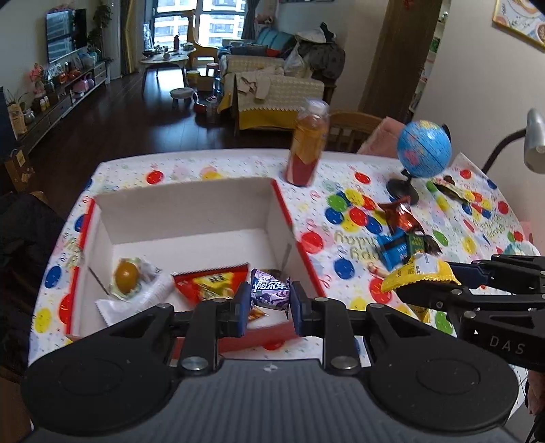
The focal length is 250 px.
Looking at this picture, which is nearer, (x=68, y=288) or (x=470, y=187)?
(x=68, y=288)

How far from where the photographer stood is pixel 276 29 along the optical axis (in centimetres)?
319.3

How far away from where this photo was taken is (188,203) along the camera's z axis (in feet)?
1.206

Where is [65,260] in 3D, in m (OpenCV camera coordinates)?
(-0.352, 0.057, 0.333)

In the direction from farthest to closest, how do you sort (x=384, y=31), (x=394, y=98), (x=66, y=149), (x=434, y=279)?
(x=394, y=98) → (x=66, y=149) → (x=384, y=31) → (x=434, y=279)

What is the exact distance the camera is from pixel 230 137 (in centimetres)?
209.3

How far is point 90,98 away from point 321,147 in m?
3.801

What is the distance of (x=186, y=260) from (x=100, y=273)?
13.7 centimetres

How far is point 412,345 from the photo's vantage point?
0.201 ft

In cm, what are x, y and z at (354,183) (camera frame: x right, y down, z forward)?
(20.6, -10.7, 58.8)

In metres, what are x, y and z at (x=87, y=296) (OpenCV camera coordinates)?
(-0.219, 0.083, 0.242)

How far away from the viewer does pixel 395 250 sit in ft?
1.374

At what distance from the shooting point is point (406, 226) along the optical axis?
464 mm

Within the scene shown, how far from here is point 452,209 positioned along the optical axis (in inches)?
21.66

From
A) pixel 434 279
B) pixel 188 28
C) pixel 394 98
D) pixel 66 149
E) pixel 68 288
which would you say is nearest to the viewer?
pixel 434 279

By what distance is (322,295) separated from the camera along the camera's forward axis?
0.849 feet

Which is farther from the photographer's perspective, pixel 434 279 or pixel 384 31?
pixel 384 31

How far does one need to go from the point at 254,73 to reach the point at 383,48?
3.786 feet

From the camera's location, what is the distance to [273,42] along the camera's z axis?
2.748 meters

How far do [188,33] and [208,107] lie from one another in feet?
8.388

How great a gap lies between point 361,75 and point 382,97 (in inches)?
14.10

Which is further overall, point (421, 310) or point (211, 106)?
point (211, 106)

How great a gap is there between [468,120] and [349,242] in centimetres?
93.7
